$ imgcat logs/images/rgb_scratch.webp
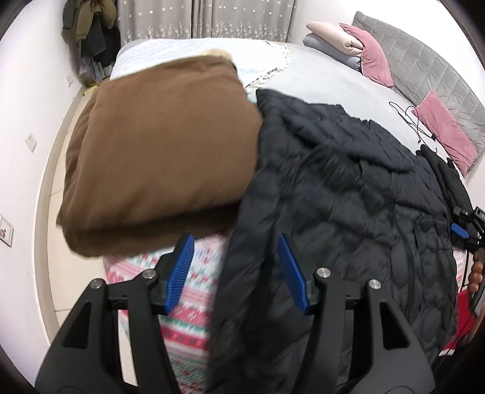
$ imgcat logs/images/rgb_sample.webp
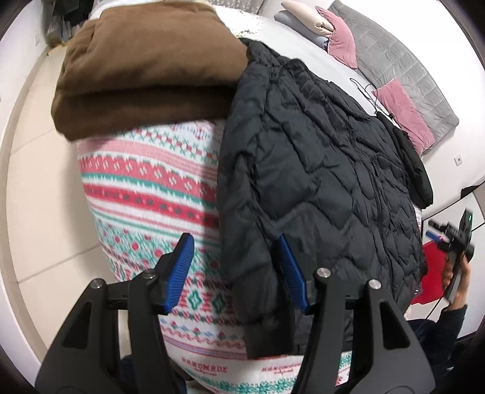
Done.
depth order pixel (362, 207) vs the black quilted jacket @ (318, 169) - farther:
pixel (362, 207)
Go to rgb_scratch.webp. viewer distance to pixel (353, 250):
17 centimetres
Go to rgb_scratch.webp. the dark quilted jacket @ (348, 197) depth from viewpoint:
19 centimetres
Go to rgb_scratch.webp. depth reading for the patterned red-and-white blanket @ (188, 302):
14 centimetres
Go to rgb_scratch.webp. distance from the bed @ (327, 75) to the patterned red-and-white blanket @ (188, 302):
98 centimetres
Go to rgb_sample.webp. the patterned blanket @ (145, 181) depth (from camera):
13 centimetres
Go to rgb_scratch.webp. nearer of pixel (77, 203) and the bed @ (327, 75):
pixel (77, 203)
